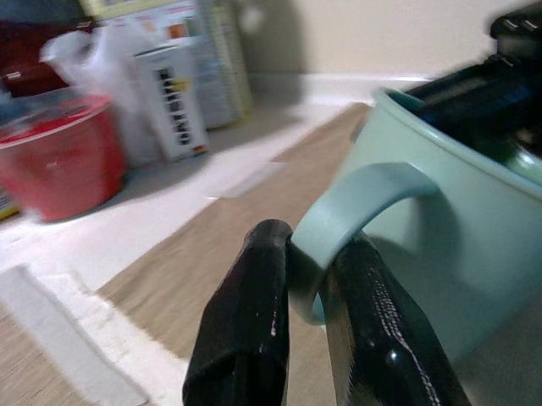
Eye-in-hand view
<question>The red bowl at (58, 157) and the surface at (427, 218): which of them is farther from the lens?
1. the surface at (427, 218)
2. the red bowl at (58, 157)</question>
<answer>2.</answer>
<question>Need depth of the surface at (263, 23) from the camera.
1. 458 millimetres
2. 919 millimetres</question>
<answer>1.</answer>
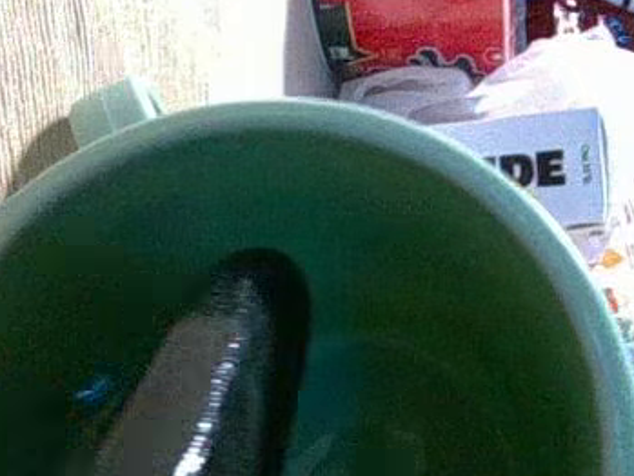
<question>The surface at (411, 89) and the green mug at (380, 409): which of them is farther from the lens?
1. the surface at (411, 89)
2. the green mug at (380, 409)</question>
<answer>1.</answer>
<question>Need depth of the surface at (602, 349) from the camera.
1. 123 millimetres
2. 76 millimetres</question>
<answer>2.</answer>
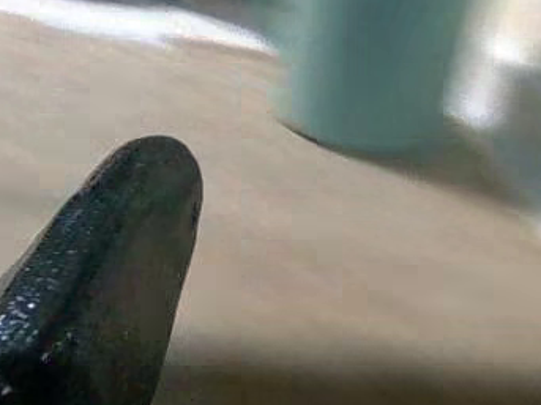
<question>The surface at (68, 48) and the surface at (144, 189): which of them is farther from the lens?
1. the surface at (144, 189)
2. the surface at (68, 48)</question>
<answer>2.</answer>
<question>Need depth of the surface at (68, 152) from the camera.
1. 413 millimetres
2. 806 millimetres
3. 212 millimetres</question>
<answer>3.</answer>
